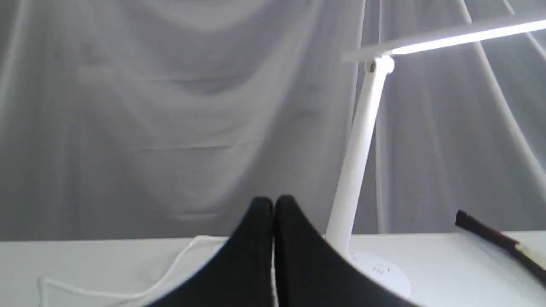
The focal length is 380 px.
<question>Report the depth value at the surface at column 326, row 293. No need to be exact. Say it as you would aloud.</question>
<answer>six centimetres</answer>
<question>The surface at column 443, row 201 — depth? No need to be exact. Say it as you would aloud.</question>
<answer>one hundred forty-three centimetres</answer>
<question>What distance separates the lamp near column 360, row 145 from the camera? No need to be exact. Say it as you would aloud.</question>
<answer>forty-eight centimetres</answer>
